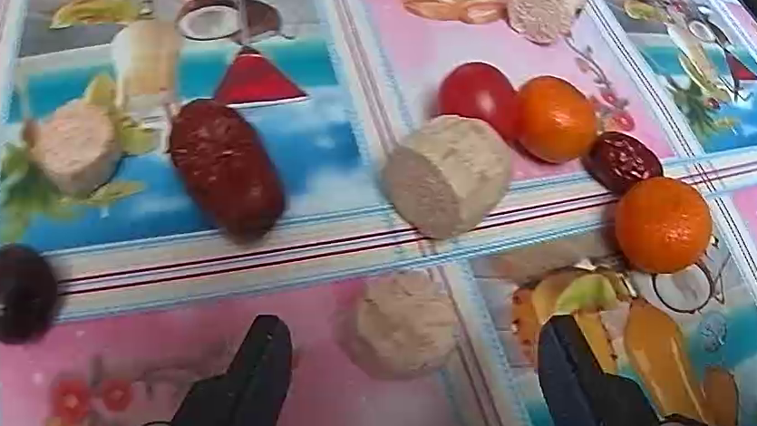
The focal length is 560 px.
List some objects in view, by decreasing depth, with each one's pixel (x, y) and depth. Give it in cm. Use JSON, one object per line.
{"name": "dried red date", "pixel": [617, 160], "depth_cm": 20.3}
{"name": "small orange fruit", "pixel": [558, 123], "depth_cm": 19.2}
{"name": "red cherry tomato", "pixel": [478, 90], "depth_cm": 18.5}
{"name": "small orange fruit", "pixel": [664, 225], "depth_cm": 17.5}
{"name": "dried red date", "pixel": [224, 165], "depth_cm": 14.5}

